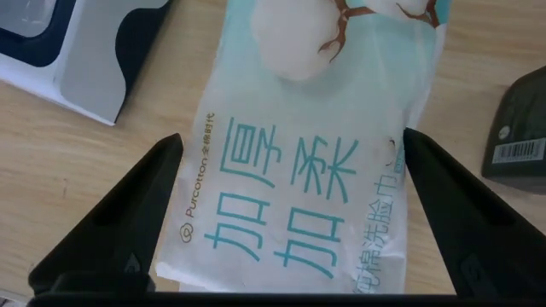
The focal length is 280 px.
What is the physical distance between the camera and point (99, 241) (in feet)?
0.230

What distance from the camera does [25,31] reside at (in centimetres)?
14.6

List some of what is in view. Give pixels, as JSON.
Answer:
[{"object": "dark packet", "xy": [520, 140]}]
